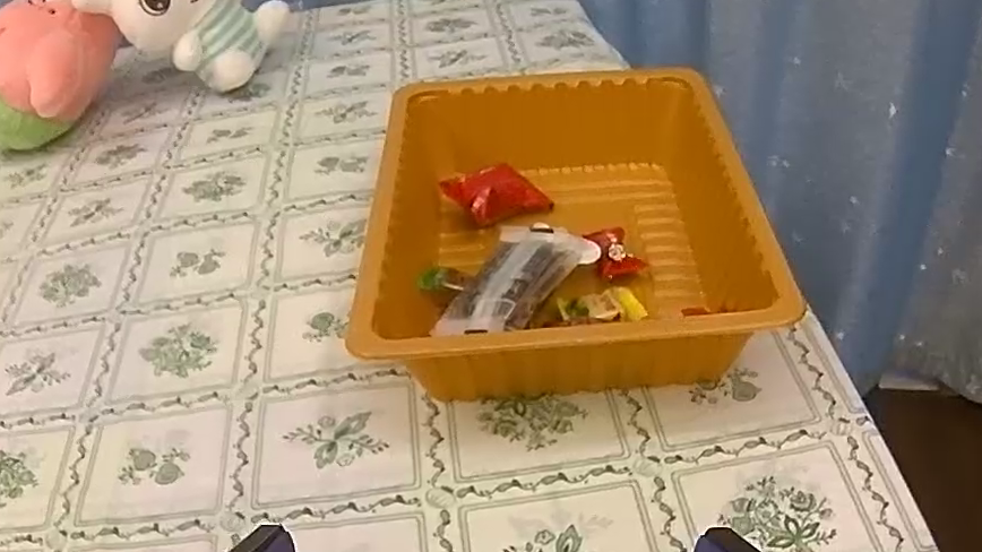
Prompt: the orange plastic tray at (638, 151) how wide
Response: 21.1 centimetres

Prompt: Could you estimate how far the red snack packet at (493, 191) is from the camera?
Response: 53.0 centimetres

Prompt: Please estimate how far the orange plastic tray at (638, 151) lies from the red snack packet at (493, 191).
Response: 12.1 centimetres

